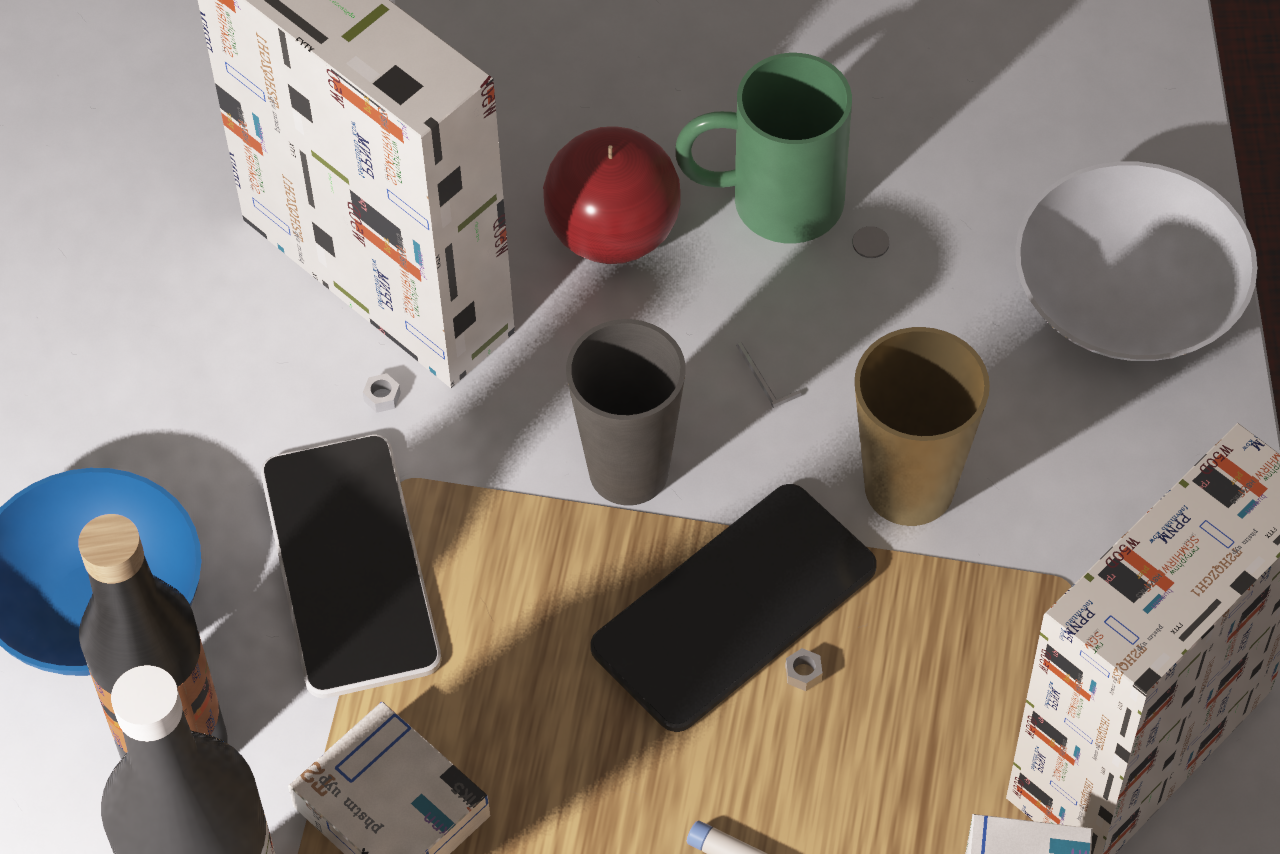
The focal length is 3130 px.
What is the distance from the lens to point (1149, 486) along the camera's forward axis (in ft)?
5.97

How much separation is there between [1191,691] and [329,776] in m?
0.47

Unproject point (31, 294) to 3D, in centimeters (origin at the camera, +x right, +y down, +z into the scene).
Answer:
(-37.0, -8.0, 190.0)

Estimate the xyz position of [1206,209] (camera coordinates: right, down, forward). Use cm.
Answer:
(34.2, -13.1, 189.0)

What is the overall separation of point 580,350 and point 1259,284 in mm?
1392

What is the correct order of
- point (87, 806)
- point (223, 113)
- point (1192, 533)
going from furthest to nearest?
1. point (223, 113)
2. point (87, 806)
3. point (1192, 533)

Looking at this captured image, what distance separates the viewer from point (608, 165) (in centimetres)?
185.1

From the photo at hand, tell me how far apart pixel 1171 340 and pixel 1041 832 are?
0.40 metres

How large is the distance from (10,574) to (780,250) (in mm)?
501

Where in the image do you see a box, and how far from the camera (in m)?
(388, 792), 1.690 m

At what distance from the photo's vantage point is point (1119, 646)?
152.2 centimetres

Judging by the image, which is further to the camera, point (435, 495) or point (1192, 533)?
point (435, 495)

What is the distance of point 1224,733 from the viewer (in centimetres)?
171.9

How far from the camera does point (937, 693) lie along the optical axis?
1.75 meters

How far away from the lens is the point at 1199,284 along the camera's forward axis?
6.187 ft

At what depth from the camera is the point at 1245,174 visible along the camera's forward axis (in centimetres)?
305.6

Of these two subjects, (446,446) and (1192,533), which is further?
(446,446)

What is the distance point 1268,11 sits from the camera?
3162 millimetres
